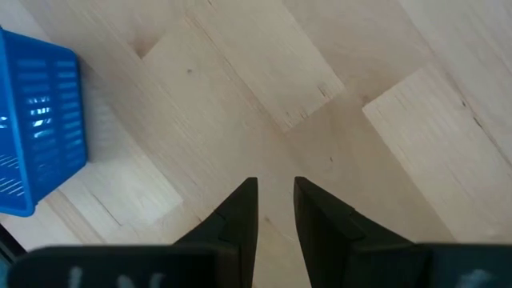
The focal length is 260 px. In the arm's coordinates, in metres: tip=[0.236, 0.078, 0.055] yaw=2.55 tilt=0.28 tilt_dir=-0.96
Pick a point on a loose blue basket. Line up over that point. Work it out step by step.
Loose blue basket: pixel (36, 129)
Going straight down, the gripper lands at: (297, 147)
Offset right in the image ≈ -0.150 m
Offset up in the image ≈ 0.015 m
Image right, in the arm's axes = (cos(yaw), sin(yaw)) = (cos(2.55), sin(2.55)) = (-0.830, 0.558)
Image up, in the arm's axes = (-sin(yaw), cos(yaw)) = (-0.558, -0.830)
Move = offset right × image right + offset up × image up = -0.150 × (-0.830, 0.558) + 0.015 × (-0.558, -0.830) = (0.116, -0.096) m
Goal = tip + move = (0.236, 0.078) + (0.116, -0.096) = (0.352, -0.018) m
Distance to move = √(0.116² + (-0.096)²) = 0.151 m
Lined up already (within 0.02 m)? 0.151 ≥ 0.02, so no
